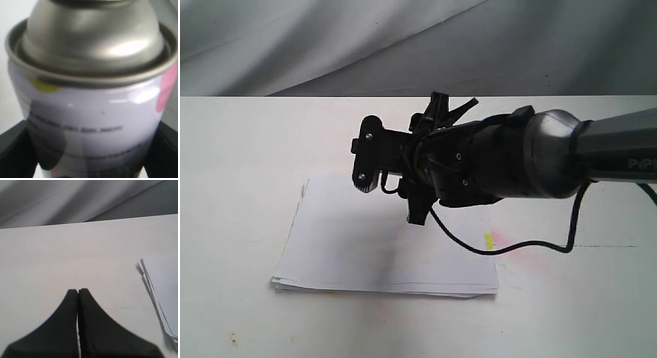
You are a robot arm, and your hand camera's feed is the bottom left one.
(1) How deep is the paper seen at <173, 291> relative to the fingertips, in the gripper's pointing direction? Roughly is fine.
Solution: 195 mm forward.
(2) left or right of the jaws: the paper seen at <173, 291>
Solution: For the paper seen at <173, 291>, it's right.
